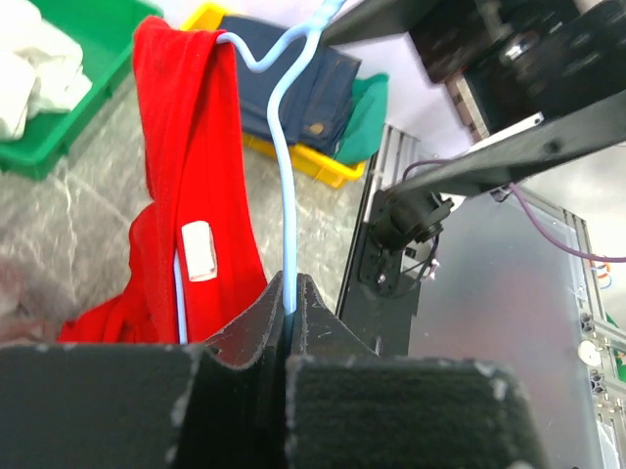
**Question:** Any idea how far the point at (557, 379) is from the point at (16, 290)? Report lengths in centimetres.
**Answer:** About 82.2 cm.

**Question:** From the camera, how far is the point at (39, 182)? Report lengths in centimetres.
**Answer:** About 48.6 cm.

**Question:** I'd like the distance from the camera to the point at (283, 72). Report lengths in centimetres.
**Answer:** About 65.2 cm.

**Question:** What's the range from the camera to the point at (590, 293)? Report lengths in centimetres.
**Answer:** About 82.4 cm.

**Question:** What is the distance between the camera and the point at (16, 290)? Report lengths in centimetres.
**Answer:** About 42.1 cm.

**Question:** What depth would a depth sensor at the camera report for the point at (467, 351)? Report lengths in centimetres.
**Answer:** About 61.8 cm.

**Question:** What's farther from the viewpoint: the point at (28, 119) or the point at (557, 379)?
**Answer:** The point at (557, 379).

